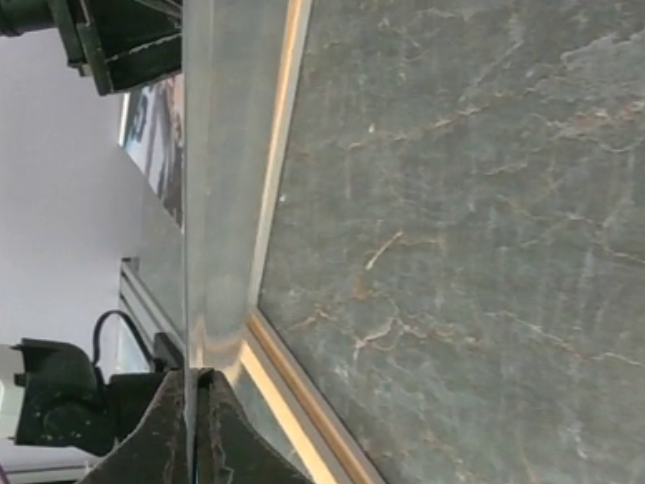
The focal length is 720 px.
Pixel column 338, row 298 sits 38 cm from the camera.
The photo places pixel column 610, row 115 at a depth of 24 cm.
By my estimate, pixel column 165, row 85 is 68 cm from the camera.
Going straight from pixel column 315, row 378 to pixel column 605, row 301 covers 20 cm.
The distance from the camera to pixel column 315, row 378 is 41 cm.
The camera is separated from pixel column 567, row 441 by 25 cm.
